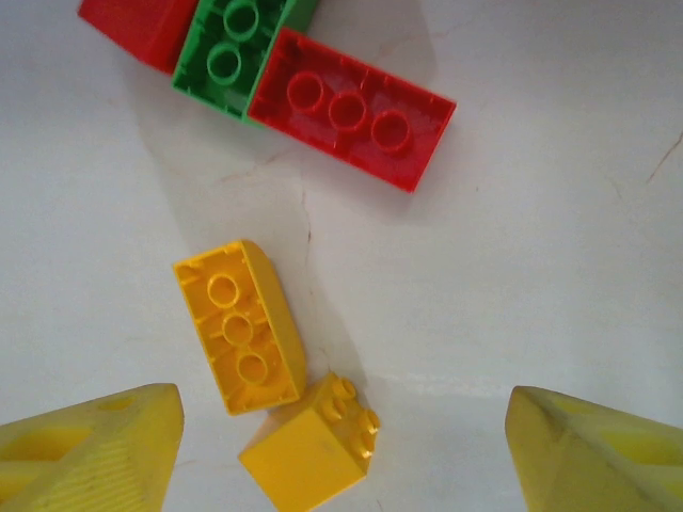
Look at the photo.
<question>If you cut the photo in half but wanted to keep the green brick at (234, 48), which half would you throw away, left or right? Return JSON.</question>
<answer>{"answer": "right"}</answer>
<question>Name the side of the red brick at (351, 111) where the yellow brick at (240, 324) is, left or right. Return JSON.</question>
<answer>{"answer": "left"}</answer>
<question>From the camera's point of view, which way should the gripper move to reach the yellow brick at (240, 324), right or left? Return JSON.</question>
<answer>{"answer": "left"}</answer>
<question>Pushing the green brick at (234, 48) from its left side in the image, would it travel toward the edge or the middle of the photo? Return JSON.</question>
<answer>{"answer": "the middle"}</answer>
